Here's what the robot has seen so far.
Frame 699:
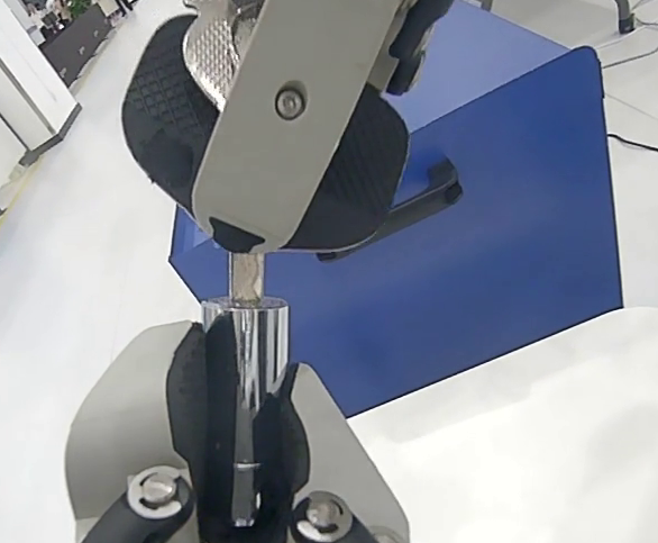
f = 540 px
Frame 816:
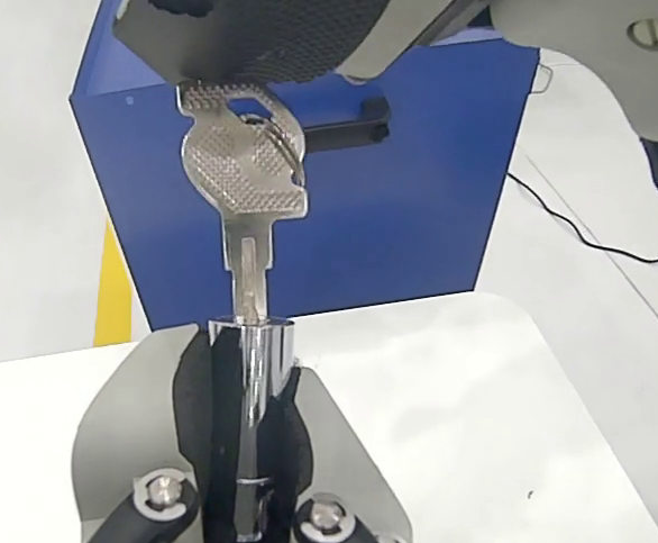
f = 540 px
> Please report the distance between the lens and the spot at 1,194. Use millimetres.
Roughly 1860 millimetres.
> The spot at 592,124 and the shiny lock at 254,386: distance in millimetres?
The distance is about 2291 millimetres.
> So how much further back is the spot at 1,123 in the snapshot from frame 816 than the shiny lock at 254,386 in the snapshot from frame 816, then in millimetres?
Just about 2139 millimetres.
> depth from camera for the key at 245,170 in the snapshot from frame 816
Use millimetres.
Roughly 118 millimetres from the viewpoint.
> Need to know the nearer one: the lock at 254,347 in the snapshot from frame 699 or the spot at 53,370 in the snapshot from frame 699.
Pretty sure it's the lock at 254,347 in the snapshot from frame 699.
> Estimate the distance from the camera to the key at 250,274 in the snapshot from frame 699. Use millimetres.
It's roughly 118 millimetres from the lens.
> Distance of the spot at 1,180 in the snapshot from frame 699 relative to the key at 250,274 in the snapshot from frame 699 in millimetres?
I get 6094 millimetres.
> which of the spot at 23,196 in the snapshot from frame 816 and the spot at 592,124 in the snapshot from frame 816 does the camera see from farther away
The spot at 592,124 in the snapshot from frame 816, it's more distant.
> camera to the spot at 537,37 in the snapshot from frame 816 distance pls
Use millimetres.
Roughly 126 millimetres from the viewpoint.
